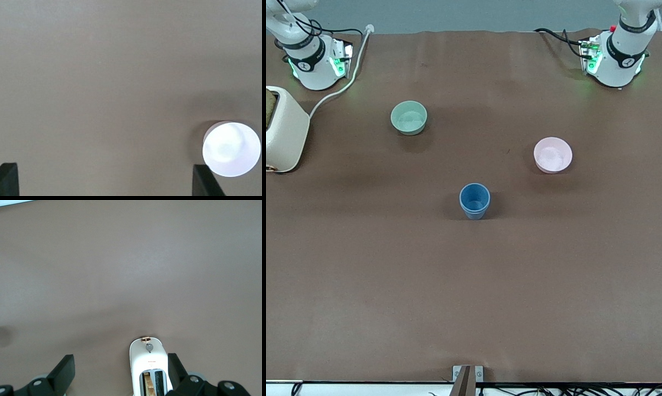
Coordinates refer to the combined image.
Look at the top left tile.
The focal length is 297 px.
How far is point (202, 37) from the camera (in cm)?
60.7
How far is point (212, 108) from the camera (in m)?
0.631
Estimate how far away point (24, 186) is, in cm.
67.1
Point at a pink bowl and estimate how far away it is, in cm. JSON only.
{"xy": [231, 148], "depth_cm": 63.1}
